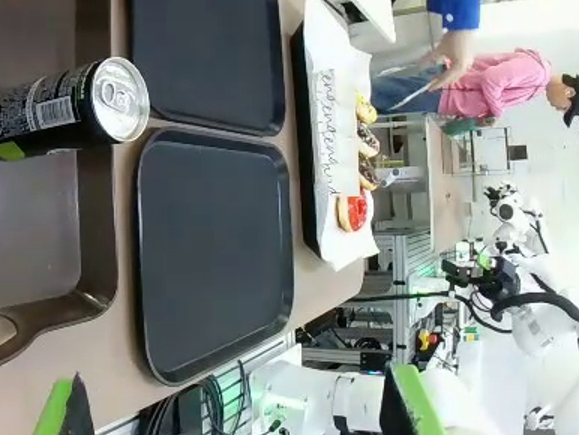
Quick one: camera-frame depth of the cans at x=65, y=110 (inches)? 11.4 inches
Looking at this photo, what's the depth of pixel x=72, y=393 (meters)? 0.121 meters
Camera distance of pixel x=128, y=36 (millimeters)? 483 millimeters
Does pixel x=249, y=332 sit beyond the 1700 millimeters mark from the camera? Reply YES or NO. NO
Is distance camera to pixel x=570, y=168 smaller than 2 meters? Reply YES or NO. NO
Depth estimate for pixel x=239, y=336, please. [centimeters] 66.1 centimeters
